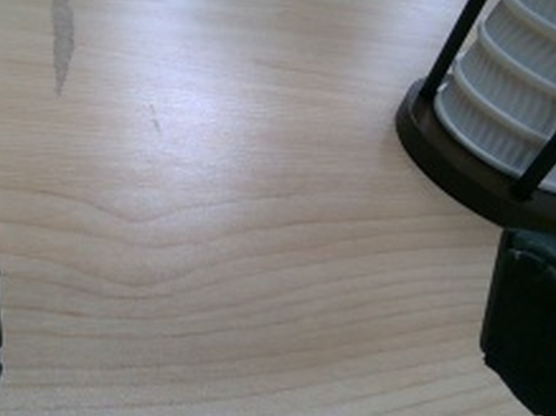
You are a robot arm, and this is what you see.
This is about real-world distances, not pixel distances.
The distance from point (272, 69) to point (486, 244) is 5 inches.
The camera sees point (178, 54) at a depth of 10 inches.
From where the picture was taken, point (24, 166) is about 7 inches away.
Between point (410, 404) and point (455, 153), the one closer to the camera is point (410, 404).
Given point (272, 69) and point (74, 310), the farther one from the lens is point (272, 69).
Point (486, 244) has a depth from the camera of 8 inches.
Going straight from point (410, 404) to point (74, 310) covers 4 inches.
